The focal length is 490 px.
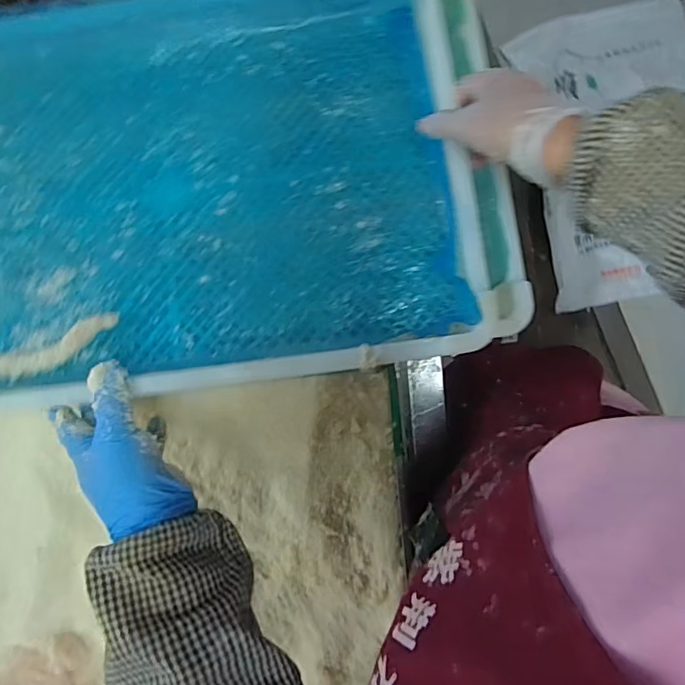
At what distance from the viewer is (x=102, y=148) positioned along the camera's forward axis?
1.629 ft

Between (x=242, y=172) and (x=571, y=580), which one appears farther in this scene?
(x=242, y=172)

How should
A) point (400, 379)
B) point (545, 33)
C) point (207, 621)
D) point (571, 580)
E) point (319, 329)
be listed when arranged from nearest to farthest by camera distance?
point (571, 580) → point (207, 621) → point (319, 329) → point (400, 379) → point (545, 33)

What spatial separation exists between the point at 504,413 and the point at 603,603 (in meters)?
0.270

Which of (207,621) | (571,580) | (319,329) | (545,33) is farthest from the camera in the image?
(545,33)

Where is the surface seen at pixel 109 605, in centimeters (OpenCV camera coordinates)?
(-14.8, 16.3, 33.6)

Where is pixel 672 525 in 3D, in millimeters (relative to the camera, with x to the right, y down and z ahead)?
(135, 73, 209)

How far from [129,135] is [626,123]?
46.2cm

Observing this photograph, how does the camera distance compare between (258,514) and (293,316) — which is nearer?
(293,316)

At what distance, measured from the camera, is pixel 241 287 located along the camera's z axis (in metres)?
0.473

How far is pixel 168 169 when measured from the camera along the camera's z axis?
19.22 inches

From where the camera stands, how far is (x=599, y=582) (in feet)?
0.708

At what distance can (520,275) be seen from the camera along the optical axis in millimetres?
454

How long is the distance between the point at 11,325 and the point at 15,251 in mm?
76

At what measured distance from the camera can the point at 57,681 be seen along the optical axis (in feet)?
1.816

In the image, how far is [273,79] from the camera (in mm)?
486

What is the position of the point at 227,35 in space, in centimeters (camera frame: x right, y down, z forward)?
(-12.3, -33.3, 49.1)

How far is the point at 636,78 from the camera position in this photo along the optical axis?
3.757 ft

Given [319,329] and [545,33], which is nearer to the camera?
[319,329]

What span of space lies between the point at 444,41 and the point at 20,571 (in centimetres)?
71.2

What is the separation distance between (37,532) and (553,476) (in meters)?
0.540

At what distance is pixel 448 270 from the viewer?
458 mm

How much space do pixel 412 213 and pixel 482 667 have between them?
0.358 m
